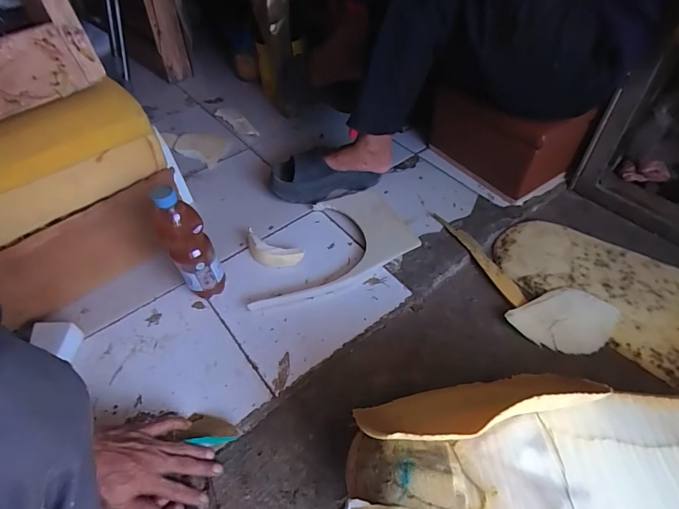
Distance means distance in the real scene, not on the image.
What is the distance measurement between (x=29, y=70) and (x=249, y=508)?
624mm

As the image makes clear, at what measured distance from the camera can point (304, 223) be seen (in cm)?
83.3

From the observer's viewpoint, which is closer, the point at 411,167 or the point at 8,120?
the point at 8,120

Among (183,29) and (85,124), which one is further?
(183,29)

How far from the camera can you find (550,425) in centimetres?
46.0

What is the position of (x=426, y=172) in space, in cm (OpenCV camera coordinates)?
(20.3, -19.1, 93.6)

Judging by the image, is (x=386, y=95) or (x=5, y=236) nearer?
(x=5, y=236)

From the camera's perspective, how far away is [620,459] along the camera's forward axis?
0.448 meters

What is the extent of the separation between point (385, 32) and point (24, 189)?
592 mm

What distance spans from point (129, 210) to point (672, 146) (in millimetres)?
1067

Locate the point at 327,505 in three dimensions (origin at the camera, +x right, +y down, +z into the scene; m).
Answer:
(-0.015, 0.325, 0.522)

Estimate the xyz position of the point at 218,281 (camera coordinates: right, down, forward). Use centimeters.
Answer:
(-21.0, 4.7, 69.8)

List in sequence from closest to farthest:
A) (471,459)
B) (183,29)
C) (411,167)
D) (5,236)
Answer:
(471,459), (5,236), (411,167), (183,29)

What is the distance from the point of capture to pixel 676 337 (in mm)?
642

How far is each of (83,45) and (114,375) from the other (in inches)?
18.66

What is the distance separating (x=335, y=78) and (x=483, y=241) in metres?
0.450

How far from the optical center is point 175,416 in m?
0.578

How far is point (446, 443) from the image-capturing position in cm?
42.6

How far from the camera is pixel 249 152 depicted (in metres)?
0.973

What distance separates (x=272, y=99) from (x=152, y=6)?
351 millimetres

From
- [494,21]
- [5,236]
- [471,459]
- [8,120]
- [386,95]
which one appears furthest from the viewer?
[386,95]

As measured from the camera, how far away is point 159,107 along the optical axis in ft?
3.579

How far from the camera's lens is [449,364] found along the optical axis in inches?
25.94
